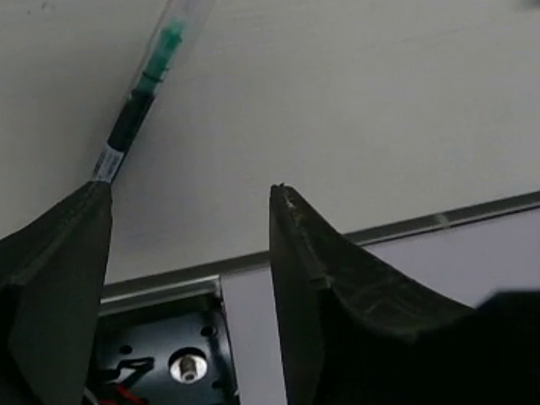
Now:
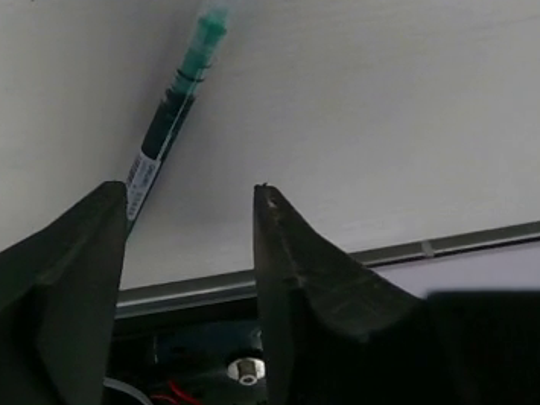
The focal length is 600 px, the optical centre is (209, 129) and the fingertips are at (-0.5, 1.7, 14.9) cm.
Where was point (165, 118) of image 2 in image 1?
[133, 115]
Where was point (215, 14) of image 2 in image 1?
[175, 26]
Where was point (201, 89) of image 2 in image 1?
[161, 90]
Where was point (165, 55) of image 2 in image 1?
[133, 60]
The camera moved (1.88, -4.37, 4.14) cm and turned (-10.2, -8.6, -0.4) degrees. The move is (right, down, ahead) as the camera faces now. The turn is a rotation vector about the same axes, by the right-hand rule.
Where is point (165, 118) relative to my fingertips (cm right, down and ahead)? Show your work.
Same point in image 1: (133, 115)
Lens distortion: small
Without the rotation = (133, 115) rotated by (10.2, 8.6, 0.4) degrees = (224, 7)
Disparity in y = 7 - 118 = -111 px
Pixels from centre = 7 - 129 = -122 px
Depth = (focal length * move down - pixels from centre * move ahead) / disparity = (600 * (-4.37) - (-122) * 4.14) / (-111) = (-2622 - (-505.08)) / (-111) = -2116.92 / (-111) = 19.1 cm
Right of the camera = (x - centre x) * depth / focal length = (165 - 209) * 19.1 / 600 = -1.4 cm
Down from the camera = (y - centre y) * depth / focal length = (118 - 129) * 19.1 / 600 = -0.4 cm
Offset = (right, down, depth) - fingertips = (-1.4, -0.4, 19.1) - (-0.5, 1.7, 14.9) = (-0.9, -2.1, 4.2) cm
If I closed now, would that point be between the fingertips? no
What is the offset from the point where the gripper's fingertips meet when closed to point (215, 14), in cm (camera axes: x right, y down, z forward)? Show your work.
Same point in image 1: (175, 26)
Lens distortion: small
Without the rotation = (175, 26) rotated by (10.2, 8.6, 0.4) degrees = (267, -89)
Disparity in y = -89 - 14 = -103 px
Pixels from centre = -89 - 129 = -218 px
Depth = (focal length * move down - pixels from centre * move ahead) / disparity = (600 * (-4.37) - (-218) * 4.14) / (-103) = (-2622 - (-902.52)) / (-103) = -1719.48 / (-103) = 16.7 cm
Right of the camera = (x - centre x) * depth / focal length = (215 - 209) * 16.7 / 600 = 0.2 cm
Down from the camera = (y - centre y) * depth / focal length = (14 - 129) * 16.7 / 600 = -3.2 cm
Offset = (right, down, depth) - fingertips = (0.2, -3.2, 16.7) - (-0.5, 1.7, 14.9) = (0.7, -4.9, 1.8) cm
If I closed now, would that point be between the fingertips? no
